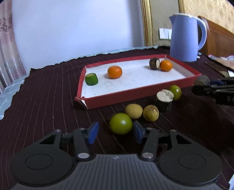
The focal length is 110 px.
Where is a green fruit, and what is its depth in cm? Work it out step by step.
Position in the image: (120, 123)
Endpoints: (109, 126), (131, 121)
Span in the image = sqrt((131 - 109)**2 + (126 - 121)**2) = 23 px
True span ~ 3.2 cm
Distance from the camera = focal length * true span / span in the image = 110 * 3.2 / 23 = 15.3 cm
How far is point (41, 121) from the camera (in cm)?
19.9
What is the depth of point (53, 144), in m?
0.07
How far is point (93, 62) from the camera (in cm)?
47.8
